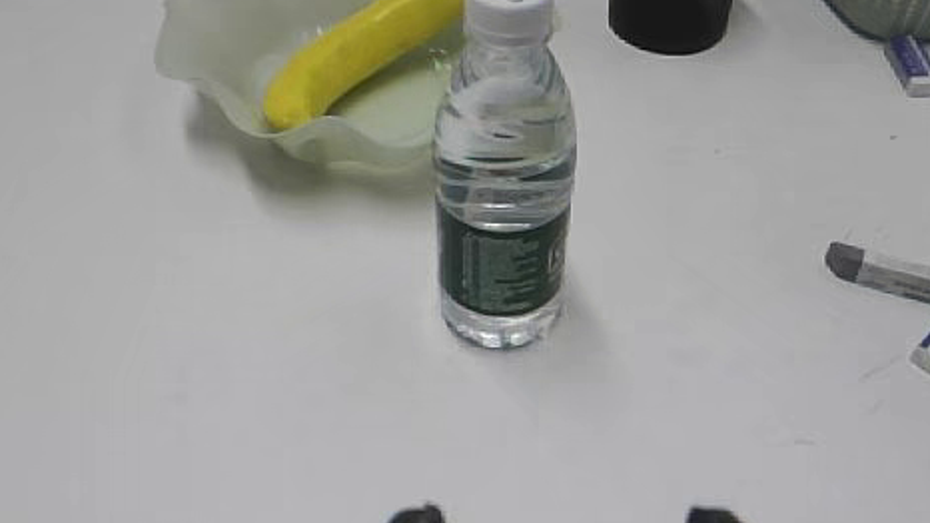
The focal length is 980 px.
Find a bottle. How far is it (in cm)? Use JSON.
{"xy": [503, 172], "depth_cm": 37.4}
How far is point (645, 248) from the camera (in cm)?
50.0
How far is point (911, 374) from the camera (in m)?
0.46
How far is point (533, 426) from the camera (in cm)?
42.5
